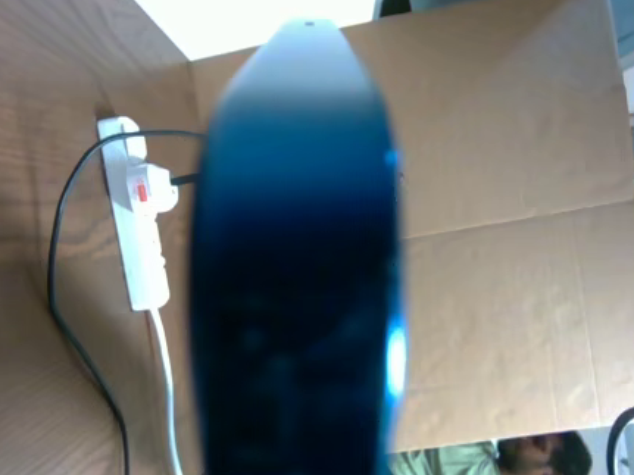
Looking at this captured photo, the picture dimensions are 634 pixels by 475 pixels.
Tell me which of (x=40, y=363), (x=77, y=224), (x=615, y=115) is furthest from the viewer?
(x=615, y=115)

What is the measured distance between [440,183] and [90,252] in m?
0.63

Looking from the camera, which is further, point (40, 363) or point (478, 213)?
point (478, 213)

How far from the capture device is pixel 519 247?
878mm

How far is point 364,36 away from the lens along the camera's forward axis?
89.9 centimetres

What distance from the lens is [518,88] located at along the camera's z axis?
2.858 feet

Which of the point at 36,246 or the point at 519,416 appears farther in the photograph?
the point at 519,416

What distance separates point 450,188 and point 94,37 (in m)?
0.62

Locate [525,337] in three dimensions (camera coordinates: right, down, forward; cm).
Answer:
(38.6, 18.5, 88.5)

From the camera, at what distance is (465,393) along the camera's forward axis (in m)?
0.90

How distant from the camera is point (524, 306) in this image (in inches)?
34.72

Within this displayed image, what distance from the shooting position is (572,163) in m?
0.87

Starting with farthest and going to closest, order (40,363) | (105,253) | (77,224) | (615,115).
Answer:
(615,115), (105,253), (77,224), (40,363)

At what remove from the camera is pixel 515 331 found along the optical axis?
0.89 meters

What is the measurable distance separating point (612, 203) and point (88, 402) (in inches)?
34.77

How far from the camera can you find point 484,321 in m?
0.89

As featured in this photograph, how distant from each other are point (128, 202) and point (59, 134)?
93 mm

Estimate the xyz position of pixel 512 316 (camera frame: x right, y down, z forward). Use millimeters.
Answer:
(360, 147, 884)

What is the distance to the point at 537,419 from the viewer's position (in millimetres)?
891

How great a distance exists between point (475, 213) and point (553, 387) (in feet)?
1.16

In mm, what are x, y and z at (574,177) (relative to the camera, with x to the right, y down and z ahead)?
(462, -108, 867)

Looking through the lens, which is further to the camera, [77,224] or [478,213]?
[478,213]

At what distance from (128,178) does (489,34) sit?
0.71 metres
